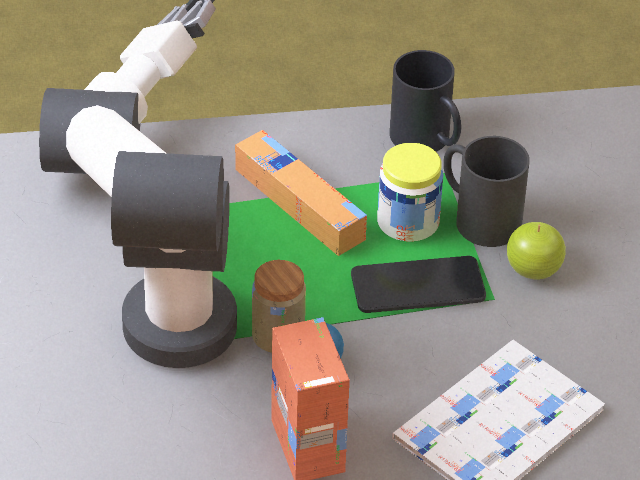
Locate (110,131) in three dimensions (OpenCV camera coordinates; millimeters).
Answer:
(-242, -125, 2658)

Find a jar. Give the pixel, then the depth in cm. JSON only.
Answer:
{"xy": [276, 299], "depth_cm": 263.3}

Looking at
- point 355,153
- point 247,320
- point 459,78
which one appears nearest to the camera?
point 247,320

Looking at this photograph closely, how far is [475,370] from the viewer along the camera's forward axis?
267.6 centimetres

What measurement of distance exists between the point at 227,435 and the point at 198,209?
31.3 centimetres

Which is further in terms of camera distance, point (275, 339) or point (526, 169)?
point (526, 169)

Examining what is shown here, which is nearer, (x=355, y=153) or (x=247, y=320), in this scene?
(x=247, y=320)

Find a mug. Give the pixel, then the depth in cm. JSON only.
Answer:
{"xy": [423, 100], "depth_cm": 288.9}

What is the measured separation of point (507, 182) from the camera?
2.76 meters

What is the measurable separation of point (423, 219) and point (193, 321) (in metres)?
0.33

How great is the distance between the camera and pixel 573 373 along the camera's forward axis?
269.1cm

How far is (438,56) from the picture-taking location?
2.93 m

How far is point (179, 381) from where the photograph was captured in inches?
105.05

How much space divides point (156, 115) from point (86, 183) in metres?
1.22

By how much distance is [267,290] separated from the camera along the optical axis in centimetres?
263.0

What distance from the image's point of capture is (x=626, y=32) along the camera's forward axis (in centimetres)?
430.7

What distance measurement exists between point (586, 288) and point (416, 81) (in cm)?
37.2

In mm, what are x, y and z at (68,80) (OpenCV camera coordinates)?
(-456, -289, 4175)

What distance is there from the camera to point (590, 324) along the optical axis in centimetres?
274.8
